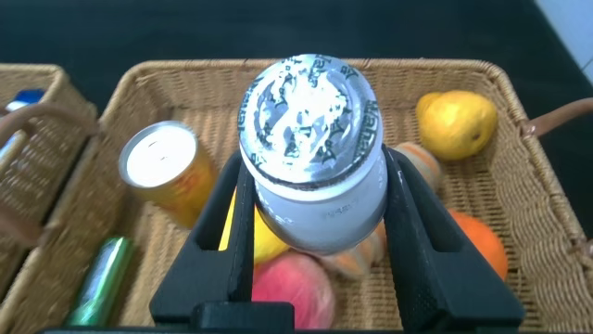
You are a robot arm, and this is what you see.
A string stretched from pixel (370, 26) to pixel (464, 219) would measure 36 cm.
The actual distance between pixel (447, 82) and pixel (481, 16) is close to 24 cm.
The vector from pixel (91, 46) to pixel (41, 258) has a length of 39 cm.
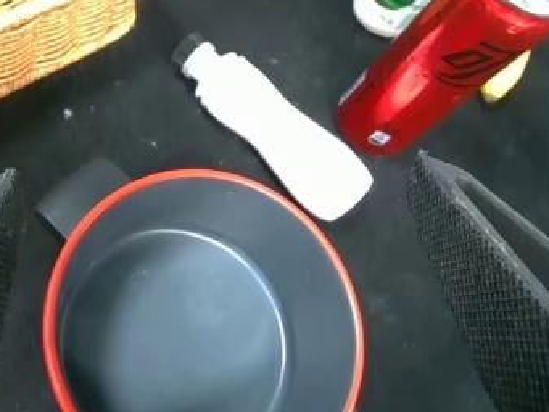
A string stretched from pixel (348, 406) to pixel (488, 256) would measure 16 cm.
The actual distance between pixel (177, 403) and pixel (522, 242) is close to 22 cm.
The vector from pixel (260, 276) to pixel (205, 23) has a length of 19 cm.
